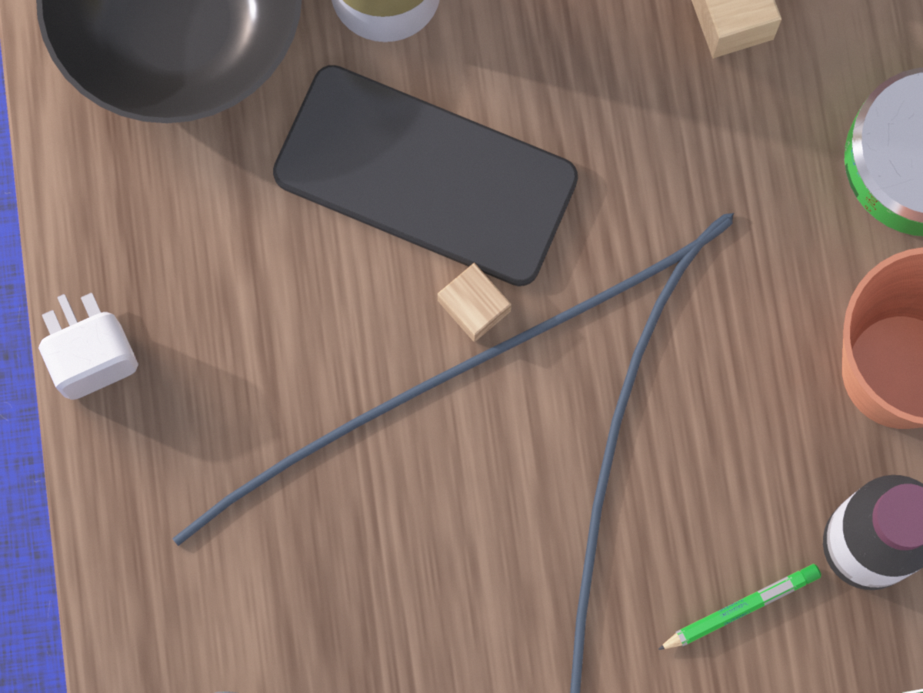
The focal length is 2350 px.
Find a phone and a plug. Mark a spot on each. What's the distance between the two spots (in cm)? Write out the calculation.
Phone: pixel (425, 175), depth ≈ 124.6 cm
Plug: pixel (86, 350), depth ≈ 119.2 cm
Gap across the image ≈ 19.5 cm
Depth gap = 124.6 - 119.2 = 5.4 cm
Distance = sqrt(gap across the image^2 + depth gap^2) = sqrt(19.5^2 + 5.4^2) = 20.2 cm
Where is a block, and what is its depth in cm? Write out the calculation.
Pixel: (474, 302)
Opposite edges: (454, 279), (494, 324)
Apparent span = sqrt((494 - 454)^2 + (324 - 279)^2) = 60 px
Actual span ≈ 3.1 cm
Distance = focal length * actual span / apparent span = 2350 * 3.1 / 60 = 121.4 cm
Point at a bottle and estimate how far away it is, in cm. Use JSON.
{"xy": [877, 533], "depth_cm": 112.0}
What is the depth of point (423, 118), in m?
1.253
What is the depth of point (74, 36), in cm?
124.9
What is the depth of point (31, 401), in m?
2.055
